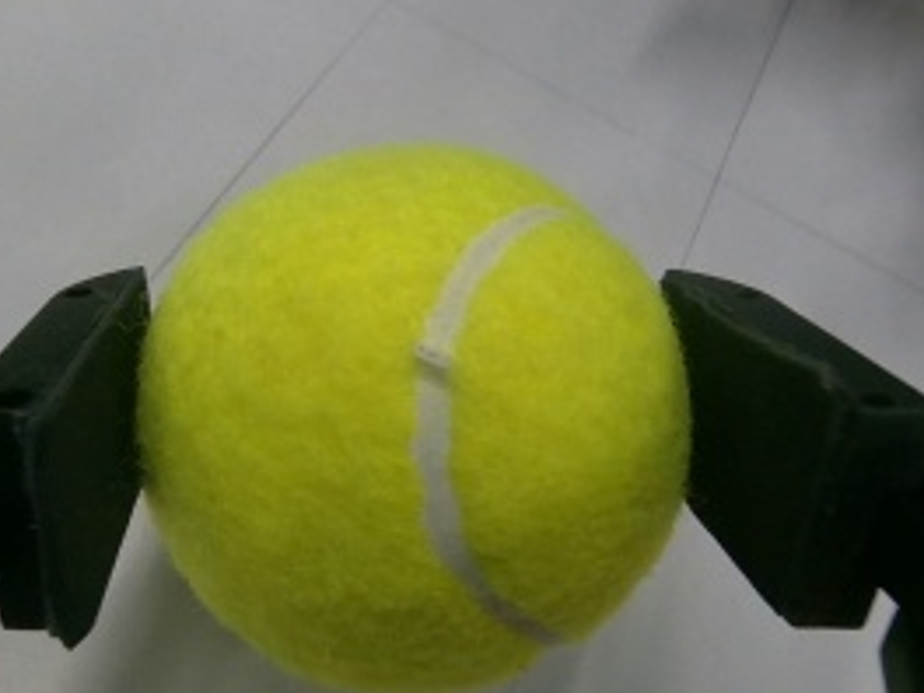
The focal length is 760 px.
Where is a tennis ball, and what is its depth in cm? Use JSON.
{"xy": [411, 404], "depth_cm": 7.6}
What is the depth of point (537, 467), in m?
0.08
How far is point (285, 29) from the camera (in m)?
0.18
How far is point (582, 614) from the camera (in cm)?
8.7
